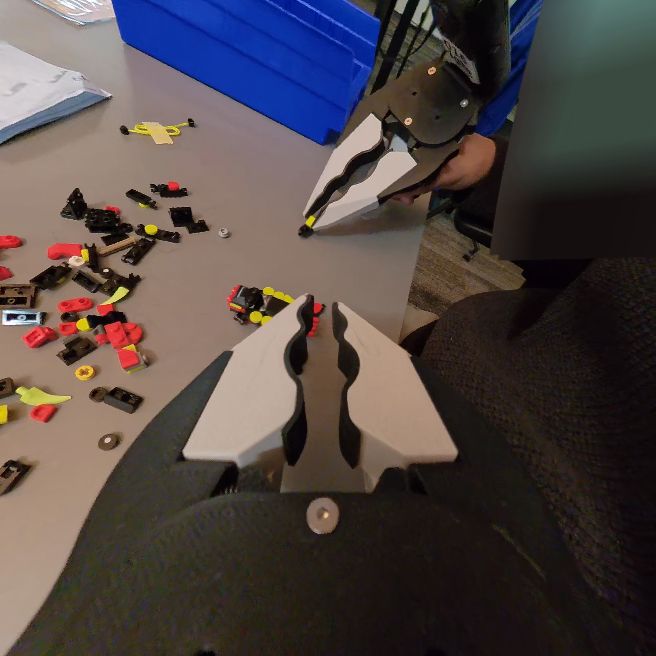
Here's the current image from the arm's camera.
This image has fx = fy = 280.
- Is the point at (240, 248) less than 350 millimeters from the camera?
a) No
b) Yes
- b) Yes
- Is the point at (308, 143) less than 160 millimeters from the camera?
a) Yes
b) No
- b) No
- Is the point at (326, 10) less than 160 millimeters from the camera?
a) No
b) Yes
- a) No
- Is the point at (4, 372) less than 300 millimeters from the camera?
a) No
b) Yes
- b) Yes
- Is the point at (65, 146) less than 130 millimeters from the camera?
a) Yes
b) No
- b) No
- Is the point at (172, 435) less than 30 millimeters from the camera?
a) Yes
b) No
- b) No
